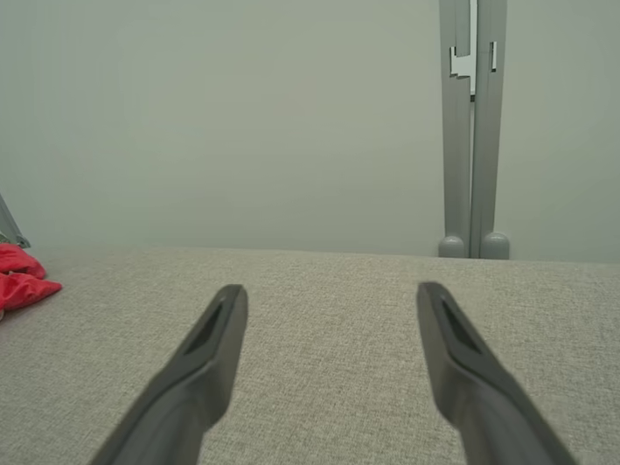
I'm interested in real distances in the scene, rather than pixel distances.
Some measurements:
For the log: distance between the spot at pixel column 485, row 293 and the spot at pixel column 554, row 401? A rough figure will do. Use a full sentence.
The spot at pixel column 485, row 293 and the spot at pixel column 554, row 401 sit about 10 cm from each other.
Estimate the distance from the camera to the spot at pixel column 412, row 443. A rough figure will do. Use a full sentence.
The distance from the camera to the spot at pixel column 412, row 443 is 19 cm.
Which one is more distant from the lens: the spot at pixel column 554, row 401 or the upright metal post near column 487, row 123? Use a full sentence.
Of the spot at pixel column 554, row 401 and the upright metal post near column 487, row 123, the more remote from the camera is the upright metal post near column 487, row 123.
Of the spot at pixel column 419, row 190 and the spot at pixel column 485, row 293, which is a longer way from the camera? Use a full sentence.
Of the spot at pixel column 419, row 190 and the spot at pixel column 485, row 293, the one farther from the camera is the spot at pixel column 419, row 190.
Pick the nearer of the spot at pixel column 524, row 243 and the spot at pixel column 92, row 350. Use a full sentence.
The nearer to the camera, of the spot at pixel column 524, row 243 and the spot at pixel column 92, row 350, is the spot at pixel column 92, row 350.
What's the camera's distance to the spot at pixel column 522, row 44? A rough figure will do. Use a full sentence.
The spot at pixel column 522, row 44 lies at roughly 51 cm from the camera.
